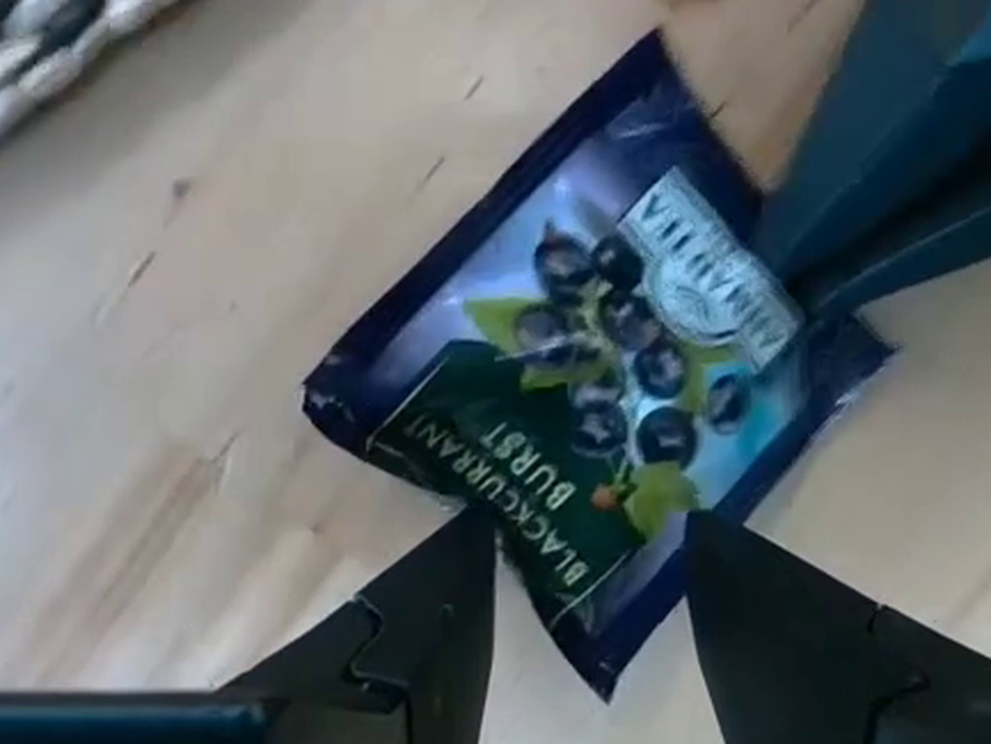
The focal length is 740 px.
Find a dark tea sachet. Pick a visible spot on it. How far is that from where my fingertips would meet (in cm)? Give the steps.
Where the fingertips would meet: at (605, 549), depth ≈ 11.0 cm
Dark tea sachet: at (584, 378), depth ≈ 11.0 cm
Ahead = object depth - fingertip depth = 11.0 - 11.0 = 0.0 cm
Right of the fingertips ≈ -0.3 cm
Down from the fingertips ≈ -2.5 cm
Distance = √(ahead² + right² + down²) = √(0.0² + (-0.3)² + (-2.5)²) = 2.5 cm
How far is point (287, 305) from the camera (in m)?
0.101
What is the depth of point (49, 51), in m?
0.087
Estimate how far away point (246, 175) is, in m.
0.097
